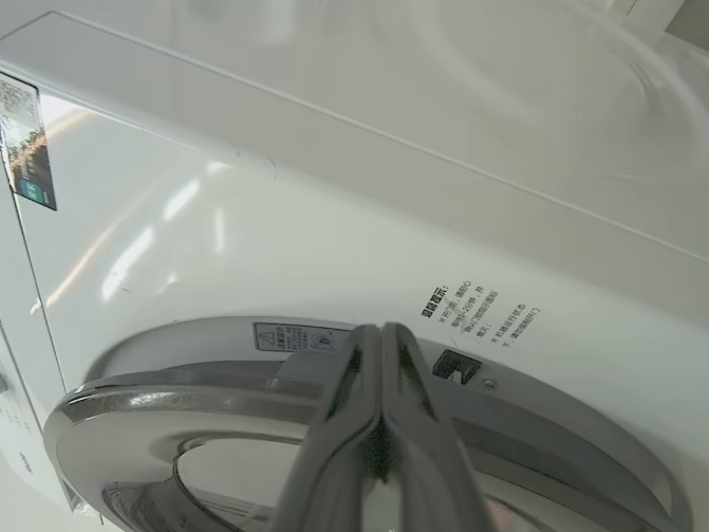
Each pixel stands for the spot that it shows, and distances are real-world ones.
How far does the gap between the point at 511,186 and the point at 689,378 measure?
0.109 metres

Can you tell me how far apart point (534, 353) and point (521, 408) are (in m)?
0.027

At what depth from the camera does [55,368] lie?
33.2 cm

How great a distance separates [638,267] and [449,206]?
0.276ft

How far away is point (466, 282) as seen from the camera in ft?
0.671

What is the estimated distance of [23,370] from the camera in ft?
1.137

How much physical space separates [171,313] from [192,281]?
0.099ft

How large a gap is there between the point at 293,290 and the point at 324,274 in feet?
0.064

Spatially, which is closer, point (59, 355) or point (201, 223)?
point (201, 223)

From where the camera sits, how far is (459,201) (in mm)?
213

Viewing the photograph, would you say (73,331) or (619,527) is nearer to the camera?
(619,527)

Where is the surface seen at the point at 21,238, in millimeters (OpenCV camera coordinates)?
(-170, -14, 265)

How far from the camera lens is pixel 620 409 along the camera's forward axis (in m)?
0.225

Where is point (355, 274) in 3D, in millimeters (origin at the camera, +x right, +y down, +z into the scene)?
(0, 4, 215)

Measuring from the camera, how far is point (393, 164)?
0.220 metres

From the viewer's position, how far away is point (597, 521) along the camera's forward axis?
0.220 metres

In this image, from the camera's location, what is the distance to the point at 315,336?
241 mm

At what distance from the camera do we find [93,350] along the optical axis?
305 mm

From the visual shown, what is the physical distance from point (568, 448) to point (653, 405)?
1.66 inches

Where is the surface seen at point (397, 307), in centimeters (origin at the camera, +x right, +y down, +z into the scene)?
(1.8, 1.8, 22.0)
